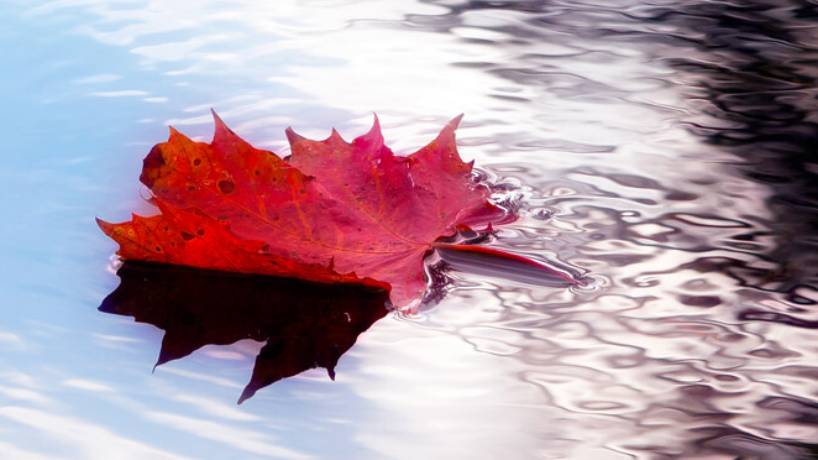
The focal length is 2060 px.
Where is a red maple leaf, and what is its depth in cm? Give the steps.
Pixel: (308, 207)
Edges: (99, 221), (508, 214)
Size in the image = sqrt((508 - 99)^2 + (221 - 214)^2) = 409 px
Actual size ≈ 10.0 cm
Depth = focal length * actual size / size in the image = 2060 * 10.0 / 409 = 50.4 cm
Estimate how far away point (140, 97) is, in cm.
60.6
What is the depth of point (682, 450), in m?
0.450
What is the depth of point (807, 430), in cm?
44.9
